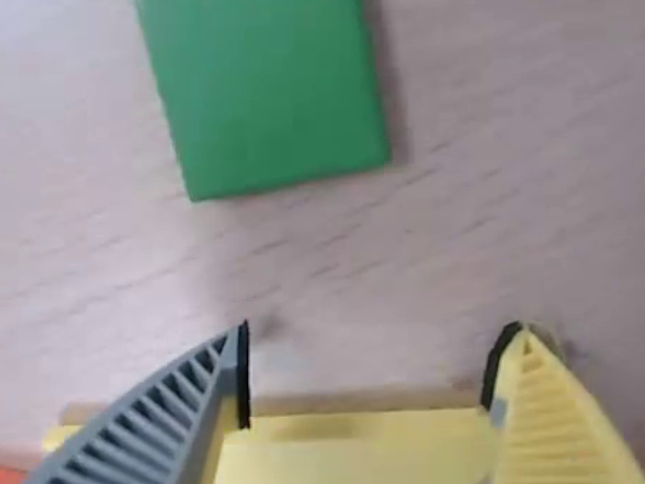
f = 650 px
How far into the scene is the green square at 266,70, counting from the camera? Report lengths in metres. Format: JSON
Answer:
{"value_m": 0.105}
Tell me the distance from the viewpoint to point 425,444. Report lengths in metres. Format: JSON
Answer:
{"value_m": 0.126}
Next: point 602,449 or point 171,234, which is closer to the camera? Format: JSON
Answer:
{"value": "point 602,449"}
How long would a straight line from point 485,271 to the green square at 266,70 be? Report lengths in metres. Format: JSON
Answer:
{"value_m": 0.052}
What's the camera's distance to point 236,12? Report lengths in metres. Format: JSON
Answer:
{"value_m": 0.103}
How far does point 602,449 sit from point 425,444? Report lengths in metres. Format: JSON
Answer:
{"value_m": 0.039}
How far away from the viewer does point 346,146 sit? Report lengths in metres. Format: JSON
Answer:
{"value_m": 0.109}
